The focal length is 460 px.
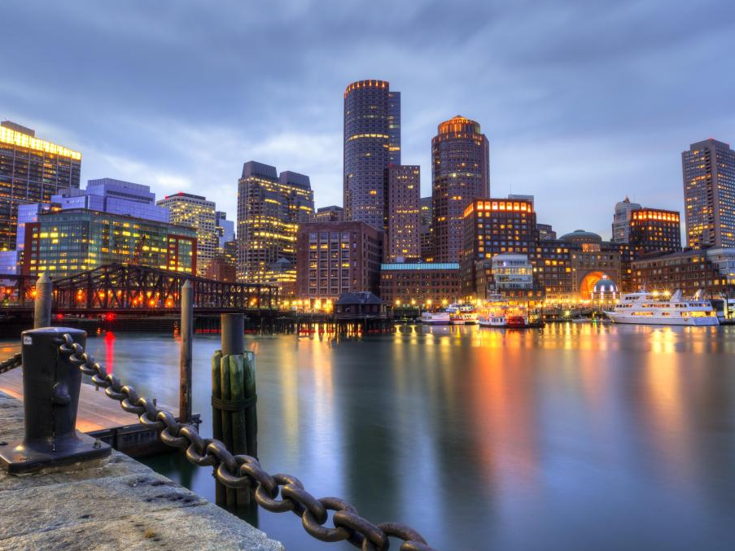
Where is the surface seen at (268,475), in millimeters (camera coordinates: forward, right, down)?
(3150, -682, 1384)

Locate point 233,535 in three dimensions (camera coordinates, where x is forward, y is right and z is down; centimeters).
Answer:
(327, -96, 186)

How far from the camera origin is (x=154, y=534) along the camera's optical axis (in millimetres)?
3249

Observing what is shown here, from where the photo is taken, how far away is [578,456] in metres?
15.9

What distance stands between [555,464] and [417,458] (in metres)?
4.53

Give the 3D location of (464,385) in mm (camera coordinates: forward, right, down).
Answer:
(32136, 6815, 7774)

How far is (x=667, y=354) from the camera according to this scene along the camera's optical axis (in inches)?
2040

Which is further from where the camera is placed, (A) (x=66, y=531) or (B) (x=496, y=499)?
(B) (x=496, y=499)

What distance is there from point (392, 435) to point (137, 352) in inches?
1757

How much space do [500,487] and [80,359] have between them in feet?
38.2

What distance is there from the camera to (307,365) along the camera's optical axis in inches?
1744

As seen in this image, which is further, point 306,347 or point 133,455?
point 306,347

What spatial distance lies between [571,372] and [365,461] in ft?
93.1

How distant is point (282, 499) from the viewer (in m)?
3.13

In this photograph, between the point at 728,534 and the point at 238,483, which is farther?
the point at 728,534

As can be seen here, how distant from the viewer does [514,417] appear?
22.3 m

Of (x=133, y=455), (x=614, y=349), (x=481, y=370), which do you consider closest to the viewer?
(x=133, y=455)

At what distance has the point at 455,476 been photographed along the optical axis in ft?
45.6

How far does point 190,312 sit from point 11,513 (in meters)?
14.0

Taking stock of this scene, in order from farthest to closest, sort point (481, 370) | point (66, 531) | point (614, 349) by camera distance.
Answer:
point (614, 349) > point (481, 370) > point (66, 531)

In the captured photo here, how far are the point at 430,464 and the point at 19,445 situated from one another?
41.3ft

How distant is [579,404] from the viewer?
25205mm

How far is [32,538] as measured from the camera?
10.4ft
